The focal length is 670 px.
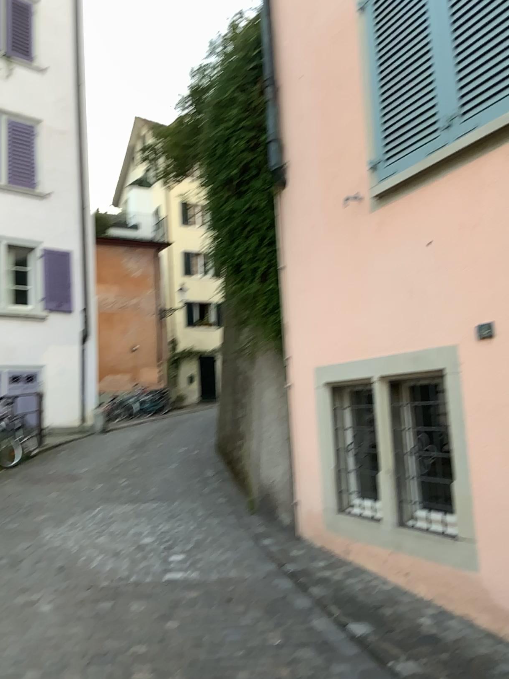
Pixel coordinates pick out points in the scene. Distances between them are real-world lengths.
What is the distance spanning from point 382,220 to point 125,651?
2.92m

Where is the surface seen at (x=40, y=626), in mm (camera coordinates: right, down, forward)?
(-1179, 1574, 3728)

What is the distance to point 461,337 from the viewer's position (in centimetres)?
365

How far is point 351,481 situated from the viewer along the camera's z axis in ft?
16.2

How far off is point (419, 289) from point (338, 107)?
164 cm

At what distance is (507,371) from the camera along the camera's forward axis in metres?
3.30

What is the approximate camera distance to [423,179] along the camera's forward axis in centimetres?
399

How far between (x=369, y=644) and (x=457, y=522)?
80 cm

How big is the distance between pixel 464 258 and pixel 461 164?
1.74 feet

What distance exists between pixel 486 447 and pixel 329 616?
1319 mm

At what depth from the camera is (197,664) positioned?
331 cm

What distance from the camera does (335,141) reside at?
4842 mm

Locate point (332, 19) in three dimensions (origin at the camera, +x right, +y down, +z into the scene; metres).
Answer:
(0.57, -2.35, 4.86)

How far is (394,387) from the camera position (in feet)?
14.1

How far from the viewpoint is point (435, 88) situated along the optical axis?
3.79 m

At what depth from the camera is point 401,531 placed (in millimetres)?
4207

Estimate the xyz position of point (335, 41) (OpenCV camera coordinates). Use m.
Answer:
(0.59, -2.16, 4.81)
